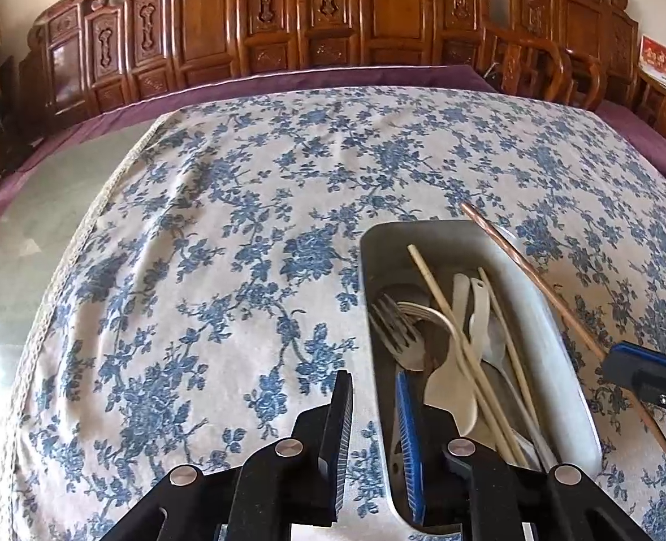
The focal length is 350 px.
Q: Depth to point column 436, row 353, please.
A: 23.4 centimeters
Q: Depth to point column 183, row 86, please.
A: 114.8 centimeters
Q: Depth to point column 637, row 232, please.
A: 32.2 centimeters
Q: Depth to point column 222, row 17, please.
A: 100.2 centimeters
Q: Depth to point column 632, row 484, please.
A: 14.5 centimeters
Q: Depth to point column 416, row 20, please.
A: 101.5 centimeters
